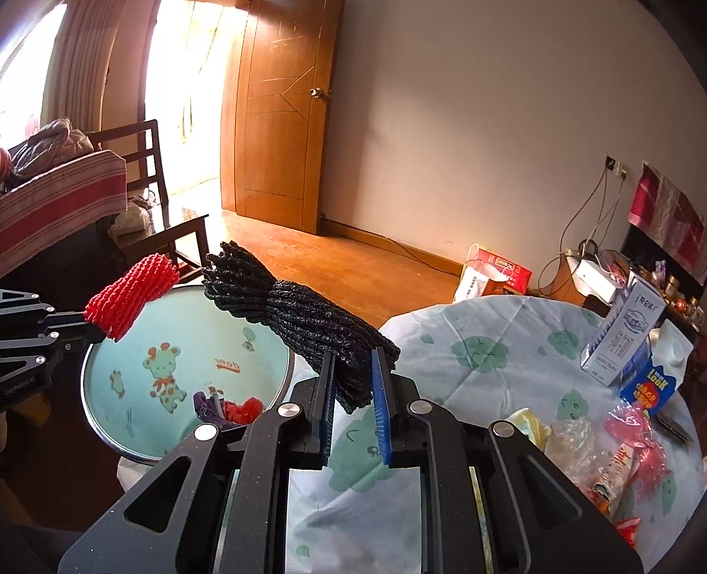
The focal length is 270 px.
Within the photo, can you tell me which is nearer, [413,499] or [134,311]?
[413,499]

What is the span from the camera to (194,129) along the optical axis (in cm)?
258.0

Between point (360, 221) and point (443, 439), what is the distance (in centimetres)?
182.2

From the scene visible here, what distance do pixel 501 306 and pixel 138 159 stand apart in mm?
1394

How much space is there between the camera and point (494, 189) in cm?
131.4

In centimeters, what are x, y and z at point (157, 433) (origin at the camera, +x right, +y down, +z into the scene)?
(-25.0, 18.7, 25.4)

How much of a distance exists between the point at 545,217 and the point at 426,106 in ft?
3.04

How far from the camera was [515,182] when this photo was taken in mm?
1234

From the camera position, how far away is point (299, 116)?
147.1 centimetres

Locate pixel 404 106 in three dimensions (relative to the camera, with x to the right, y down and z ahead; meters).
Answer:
(0.322, -1.072, 1.309)

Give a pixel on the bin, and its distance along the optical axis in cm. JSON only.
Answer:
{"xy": [133, 353], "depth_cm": 24.8}

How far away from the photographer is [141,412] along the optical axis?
23.8 cm

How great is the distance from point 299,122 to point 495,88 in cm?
120.9

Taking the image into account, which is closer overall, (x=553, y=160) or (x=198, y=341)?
(x=198, y=341)

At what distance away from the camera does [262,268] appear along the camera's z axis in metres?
0.16

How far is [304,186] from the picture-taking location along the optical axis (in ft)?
5.65

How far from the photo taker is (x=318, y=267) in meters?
1.54

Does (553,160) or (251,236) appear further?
(251,236)

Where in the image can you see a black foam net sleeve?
(305,320)

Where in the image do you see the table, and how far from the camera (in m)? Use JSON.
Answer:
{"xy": [486, 353], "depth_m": 0.238}
